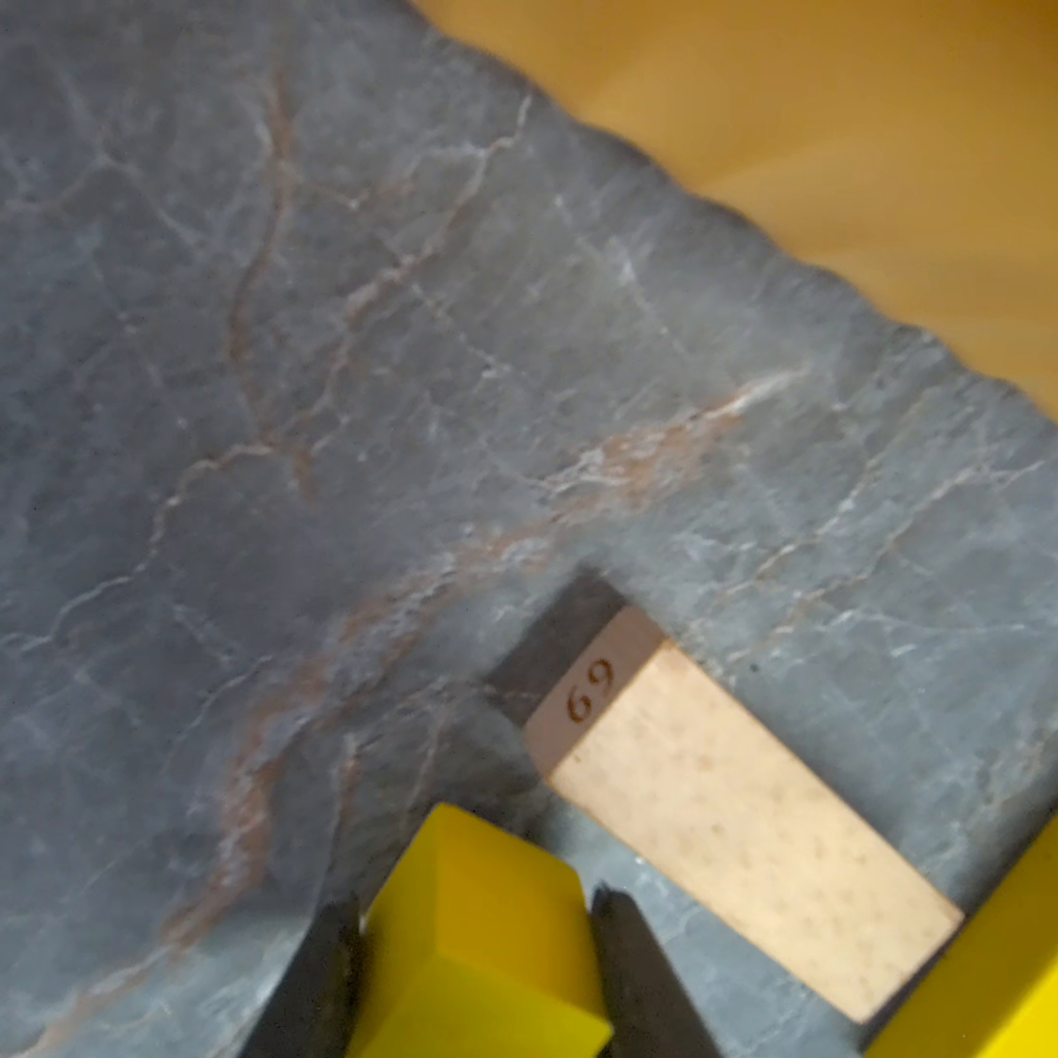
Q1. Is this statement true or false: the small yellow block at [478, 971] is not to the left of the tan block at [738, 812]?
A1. false

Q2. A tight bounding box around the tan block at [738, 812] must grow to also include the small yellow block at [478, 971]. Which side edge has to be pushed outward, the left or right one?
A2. left

